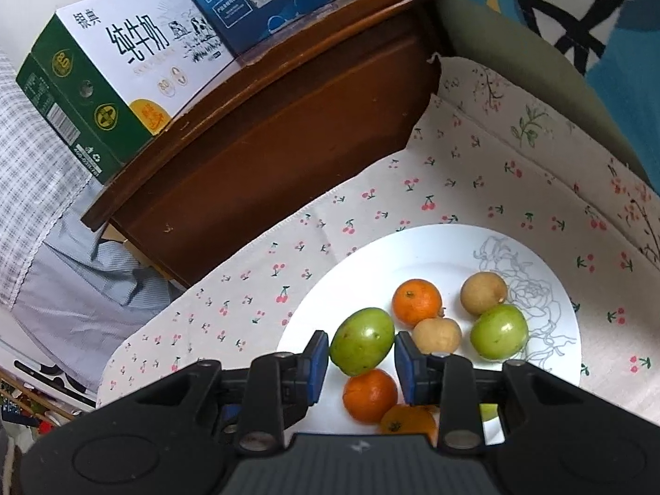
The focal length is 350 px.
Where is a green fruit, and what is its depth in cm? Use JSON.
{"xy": [362, 340], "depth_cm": 14.2}
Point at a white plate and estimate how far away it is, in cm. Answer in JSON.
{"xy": [443, 254], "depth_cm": 24.1}
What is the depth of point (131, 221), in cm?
37.4
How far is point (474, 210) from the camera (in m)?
0.27
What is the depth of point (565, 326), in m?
0.16
